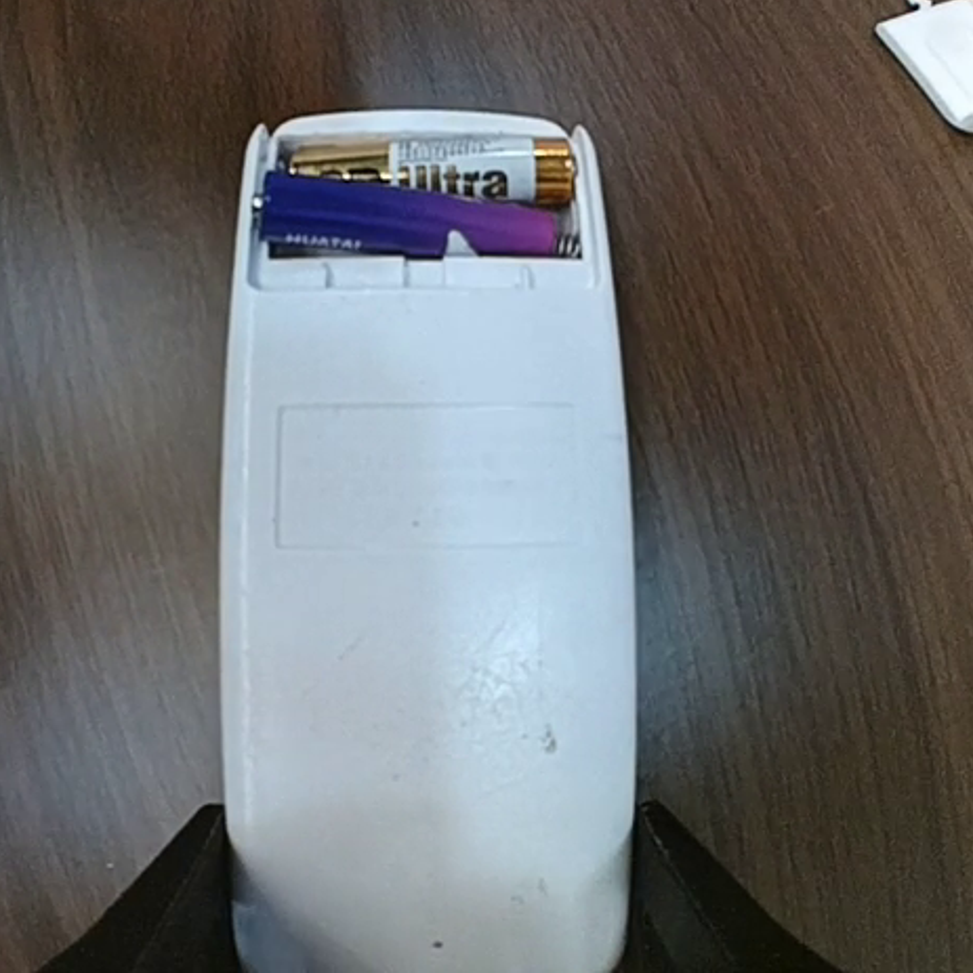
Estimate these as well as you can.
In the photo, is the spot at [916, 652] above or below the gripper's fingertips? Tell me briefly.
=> The spot at [916, 652] appears above the gripper's fingertips in the photo.
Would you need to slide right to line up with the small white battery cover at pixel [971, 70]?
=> yes
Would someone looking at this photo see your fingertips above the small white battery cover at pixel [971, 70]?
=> No.
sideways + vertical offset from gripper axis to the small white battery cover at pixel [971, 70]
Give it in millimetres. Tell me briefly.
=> Shift 131 mm right and 127 mm up.
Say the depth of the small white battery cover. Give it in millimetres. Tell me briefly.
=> I'd say 117 mm.
